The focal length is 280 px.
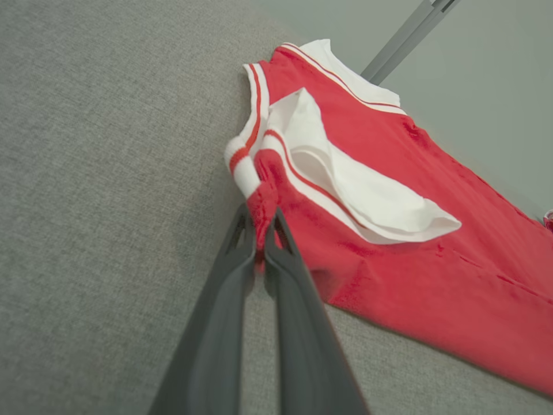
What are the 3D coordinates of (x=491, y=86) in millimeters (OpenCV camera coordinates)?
(506, -286, 683)

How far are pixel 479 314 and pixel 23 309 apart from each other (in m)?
0.248

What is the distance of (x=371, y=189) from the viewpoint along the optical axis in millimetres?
164

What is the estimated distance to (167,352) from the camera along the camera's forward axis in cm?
10.0

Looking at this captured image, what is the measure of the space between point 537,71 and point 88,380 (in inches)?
36.86

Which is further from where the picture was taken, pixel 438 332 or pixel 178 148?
pixel 438 332

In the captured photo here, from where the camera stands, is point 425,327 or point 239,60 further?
point 239,60

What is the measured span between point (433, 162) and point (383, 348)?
0.198 m

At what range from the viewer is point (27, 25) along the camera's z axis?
12.7cm

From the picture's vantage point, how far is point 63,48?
0.130 metres

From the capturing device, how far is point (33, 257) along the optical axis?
0.088 m

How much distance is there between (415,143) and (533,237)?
0.178 m

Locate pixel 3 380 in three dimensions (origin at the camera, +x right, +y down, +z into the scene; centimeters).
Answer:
(-8.2, 5.3, 7.4)

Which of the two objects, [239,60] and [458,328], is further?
[239,60]

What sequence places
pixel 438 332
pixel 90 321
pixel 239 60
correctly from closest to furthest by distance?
pixel 90 321 → pixel 438 332 → pixel 239 60

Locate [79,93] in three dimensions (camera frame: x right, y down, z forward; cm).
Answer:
(-9.5, -5.5, 12.3)

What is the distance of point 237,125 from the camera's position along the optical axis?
0.168 meters

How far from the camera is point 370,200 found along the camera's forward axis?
0.158 metres

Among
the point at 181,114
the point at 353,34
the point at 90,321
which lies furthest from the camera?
the point at 353,34

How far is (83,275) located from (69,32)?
0.446 feet

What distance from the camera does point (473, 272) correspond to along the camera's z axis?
0.693 feet

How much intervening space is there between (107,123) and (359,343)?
163 millimetres

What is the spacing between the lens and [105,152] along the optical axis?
0.384ft
